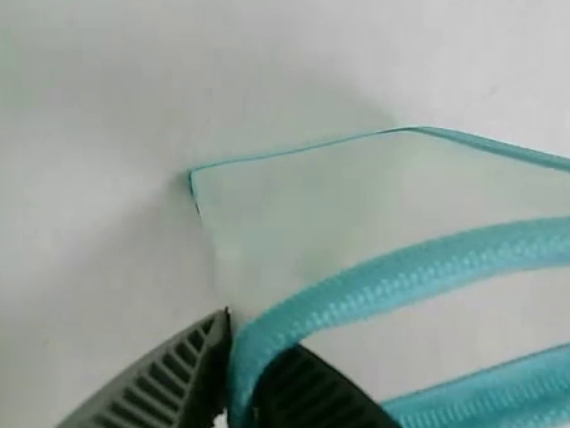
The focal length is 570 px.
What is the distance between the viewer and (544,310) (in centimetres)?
30.8

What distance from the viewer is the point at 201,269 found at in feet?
0.93

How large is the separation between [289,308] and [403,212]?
0.16 metres

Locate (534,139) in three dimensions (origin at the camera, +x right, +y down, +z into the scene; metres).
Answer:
(0.132, -0.039, 0.307)

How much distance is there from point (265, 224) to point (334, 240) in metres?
0.03

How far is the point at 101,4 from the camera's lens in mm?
291

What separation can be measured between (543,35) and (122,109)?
0.746 feet

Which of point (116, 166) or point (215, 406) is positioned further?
point (116, 166)

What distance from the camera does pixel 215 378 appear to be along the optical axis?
0.393 ft

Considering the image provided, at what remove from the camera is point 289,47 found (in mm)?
298

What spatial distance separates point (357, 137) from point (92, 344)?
16.8cm

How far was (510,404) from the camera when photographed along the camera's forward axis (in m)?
0.14

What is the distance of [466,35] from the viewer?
12.12 inches

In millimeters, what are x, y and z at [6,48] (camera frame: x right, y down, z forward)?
(-142, -84, 284)

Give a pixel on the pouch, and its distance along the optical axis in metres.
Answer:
(363,208), 0.268 metres

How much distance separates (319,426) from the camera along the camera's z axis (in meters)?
0.10

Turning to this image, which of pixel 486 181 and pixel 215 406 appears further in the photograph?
pixel 486 181
